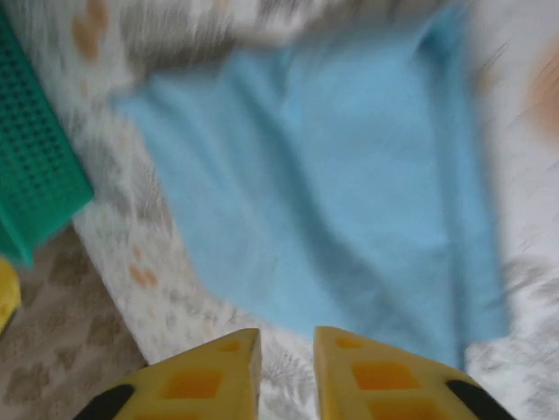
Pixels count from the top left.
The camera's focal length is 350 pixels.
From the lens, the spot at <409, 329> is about 20 centimeters away.
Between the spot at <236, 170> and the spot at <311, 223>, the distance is 6 centimeters.
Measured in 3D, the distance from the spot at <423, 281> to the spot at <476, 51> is 11 centimeters.
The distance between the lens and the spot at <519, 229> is 17 centimeters.
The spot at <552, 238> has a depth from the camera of 16 centimeters.
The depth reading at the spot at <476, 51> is 14 centimeters.
